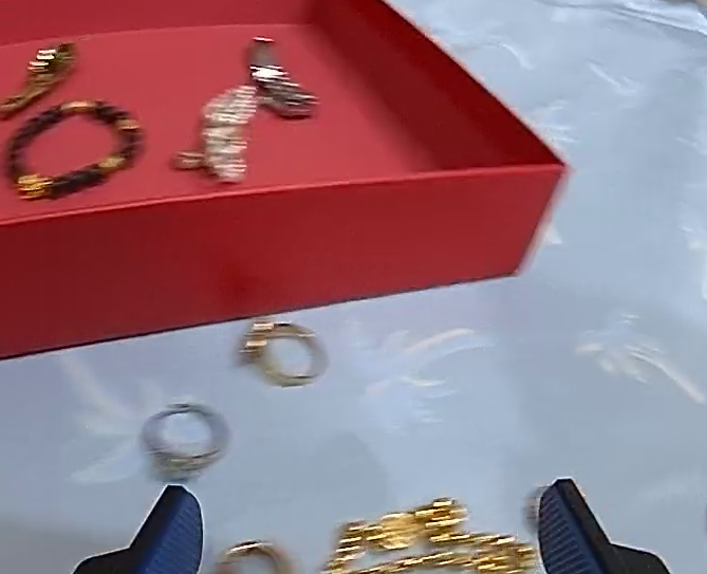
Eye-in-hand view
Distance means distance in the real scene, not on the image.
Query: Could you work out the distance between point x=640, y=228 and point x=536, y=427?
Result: ~14.2 centimeters
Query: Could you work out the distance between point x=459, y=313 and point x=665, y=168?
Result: ~18.7 centimeters
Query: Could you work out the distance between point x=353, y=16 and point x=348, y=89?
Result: ~4.6 centimeters
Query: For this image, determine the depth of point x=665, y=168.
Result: ~32.6 centimeters
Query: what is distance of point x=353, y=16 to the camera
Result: ~33.8 centimeters
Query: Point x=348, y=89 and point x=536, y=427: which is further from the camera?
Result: point x=348, y=89
